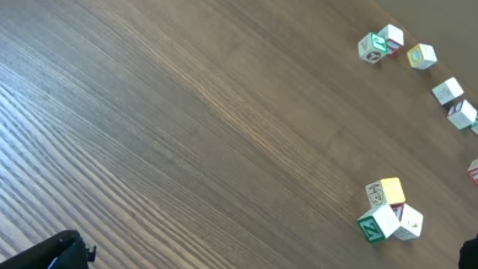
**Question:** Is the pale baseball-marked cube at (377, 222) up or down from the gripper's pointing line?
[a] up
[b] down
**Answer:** b

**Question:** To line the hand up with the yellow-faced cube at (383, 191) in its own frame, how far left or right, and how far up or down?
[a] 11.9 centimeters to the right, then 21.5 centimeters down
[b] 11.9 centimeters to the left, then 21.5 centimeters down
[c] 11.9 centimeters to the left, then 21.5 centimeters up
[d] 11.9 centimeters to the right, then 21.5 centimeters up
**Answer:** a

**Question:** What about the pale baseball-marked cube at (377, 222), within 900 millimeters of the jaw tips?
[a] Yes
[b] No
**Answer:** a

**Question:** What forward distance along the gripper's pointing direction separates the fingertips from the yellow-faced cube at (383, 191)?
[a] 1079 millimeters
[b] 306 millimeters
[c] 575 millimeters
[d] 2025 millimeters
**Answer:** b

